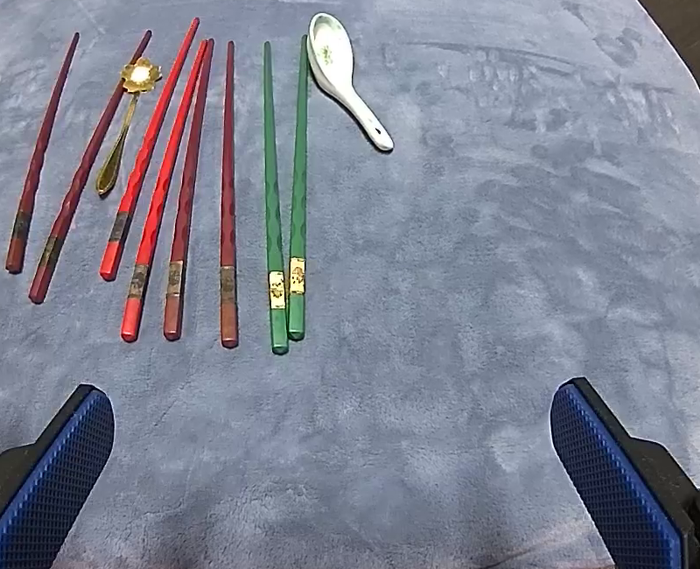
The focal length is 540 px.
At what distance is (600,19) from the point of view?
40.3cm

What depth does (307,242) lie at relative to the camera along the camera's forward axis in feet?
0.882

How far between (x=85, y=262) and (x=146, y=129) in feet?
0.331

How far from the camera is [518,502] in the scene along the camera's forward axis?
0.200 metres

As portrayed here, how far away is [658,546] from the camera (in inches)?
2.60

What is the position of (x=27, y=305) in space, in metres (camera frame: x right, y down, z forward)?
(-0.166, 0.014, 0.246)

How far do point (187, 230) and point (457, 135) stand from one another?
166mm

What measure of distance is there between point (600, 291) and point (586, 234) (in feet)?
0.120

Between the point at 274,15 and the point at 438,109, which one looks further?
the point at 274,15

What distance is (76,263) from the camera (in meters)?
0.260

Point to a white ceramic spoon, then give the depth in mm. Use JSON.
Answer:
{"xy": [346, 78], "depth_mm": 333}

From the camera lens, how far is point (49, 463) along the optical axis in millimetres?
81

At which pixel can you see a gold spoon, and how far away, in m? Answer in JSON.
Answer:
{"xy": [126, 120], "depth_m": 0.318}

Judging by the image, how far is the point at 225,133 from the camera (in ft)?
1.011

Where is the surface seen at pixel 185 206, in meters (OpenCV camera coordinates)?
(-0.087, -0.041, 0.277)

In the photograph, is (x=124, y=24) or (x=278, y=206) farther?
(x=124, y=24)

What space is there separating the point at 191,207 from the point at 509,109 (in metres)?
0.207

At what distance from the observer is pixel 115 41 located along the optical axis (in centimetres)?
37.0

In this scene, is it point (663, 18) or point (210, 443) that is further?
point (663, 18)
